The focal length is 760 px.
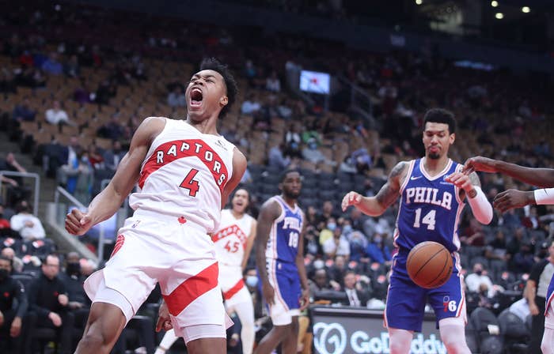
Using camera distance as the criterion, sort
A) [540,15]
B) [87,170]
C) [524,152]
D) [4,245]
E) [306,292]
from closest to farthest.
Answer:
[306,292] → [4,245] → [87,170] → [524,152] → [540,15]

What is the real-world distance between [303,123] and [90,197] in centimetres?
970

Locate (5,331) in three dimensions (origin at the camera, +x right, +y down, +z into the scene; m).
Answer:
(-3.20, 1.82, 8.91)

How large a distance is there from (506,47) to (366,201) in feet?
84.3

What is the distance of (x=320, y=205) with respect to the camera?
58.5ft

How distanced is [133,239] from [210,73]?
1.23 meters

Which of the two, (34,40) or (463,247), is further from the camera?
(34,40)

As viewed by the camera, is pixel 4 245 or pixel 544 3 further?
pixel 544 3

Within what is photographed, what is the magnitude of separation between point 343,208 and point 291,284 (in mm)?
2182

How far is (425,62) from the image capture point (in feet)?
94.8

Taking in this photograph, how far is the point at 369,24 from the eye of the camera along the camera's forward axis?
2823 centimetres

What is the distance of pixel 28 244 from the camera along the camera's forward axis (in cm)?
1175

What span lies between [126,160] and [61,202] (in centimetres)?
1015

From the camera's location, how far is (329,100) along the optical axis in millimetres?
25641

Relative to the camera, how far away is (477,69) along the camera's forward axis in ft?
101

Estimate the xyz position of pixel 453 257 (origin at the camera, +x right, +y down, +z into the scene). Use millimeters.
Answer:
(1396, 634, 5965)

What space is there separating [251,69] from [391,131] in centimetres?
493

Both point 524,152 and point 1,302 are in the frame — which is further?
point 524,152

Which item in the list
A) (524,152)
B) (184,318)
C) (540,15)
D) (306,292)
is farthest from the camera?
(540,15)

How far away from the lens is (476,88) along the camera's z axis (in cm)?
2870

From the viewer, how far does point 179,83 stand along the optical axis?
21.6m

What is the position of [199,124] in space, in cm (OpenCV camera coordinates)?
(-48, -32, 463)

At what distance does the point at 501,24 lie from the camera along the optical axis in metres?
33.2
